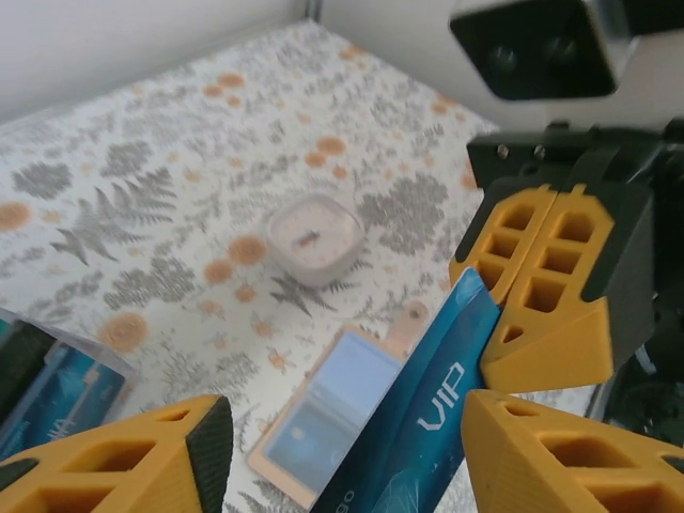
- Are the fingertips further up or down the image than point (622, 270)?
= down
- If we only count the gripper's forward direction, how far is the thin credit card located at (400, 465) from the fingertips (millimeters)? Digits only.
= 8
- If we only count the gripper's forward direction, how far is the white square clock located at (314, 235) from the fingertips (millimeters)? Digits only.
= 343
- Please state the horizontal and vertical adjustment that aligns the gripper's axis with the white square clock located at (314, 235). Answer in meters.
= left by 0.030, down by 0.099
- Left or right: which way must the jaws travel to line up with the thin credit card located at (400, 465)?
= right
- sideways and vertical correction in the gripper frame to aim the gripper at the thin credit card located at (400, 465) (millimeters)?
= right by 15, down by 27
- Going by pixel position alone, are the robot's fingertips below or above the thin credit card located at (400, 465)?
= above
